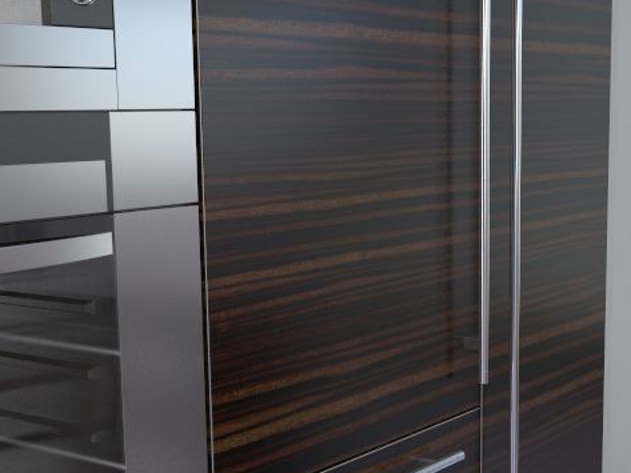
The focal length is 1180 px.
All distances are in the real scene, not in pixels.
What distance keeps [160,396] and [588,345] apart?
1.41 meters

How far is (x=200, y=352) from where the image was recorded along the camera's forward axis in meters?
1.68

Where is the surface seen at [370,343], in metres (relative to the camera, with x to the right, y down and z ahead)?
(0.09, 0.18, 2.03)

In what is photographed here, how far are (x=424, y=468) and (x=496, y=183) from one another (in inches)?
23.7

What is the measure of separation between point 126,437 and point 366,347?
0.57 metres

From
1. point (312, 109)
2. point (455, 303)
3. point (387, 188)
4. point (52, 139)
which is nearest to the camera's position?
point (52, 139)

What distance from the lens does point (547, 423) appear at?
8.53ft

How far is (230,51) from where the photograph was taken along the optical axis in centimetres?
171

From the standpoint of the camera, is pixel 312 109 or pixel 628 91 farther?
pixel 628 91

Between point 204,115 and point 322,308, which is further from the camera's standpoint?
point 322,308

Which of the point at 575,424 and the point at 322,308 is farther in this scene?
the point at 575,424

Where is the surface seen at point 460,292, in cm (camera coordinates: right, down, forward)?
(28, 11, 227)

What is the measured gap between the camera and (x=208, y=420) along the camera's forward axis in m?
1.71

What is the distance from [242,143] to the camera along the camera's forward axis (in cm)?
174

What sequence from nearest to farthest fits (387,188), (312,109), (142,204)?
1. (142,204)
2. (312,109)
3. (387,188)

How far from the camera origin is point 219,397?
5.65ft

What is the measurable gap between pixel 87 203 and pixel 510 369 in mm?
1141

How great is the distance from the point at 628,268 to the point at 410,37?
126 cm

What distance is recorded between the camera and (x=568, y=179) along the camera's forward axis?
8.59ft

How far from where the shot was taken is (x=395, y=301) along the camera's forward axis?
6.84 ft

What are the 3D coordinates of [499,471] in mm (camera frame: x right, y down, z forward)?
(382, 487, 2433)

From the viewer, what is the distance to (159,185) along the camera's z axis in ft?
5.27

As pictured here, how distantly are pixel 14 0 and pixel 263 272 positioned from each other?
547mm
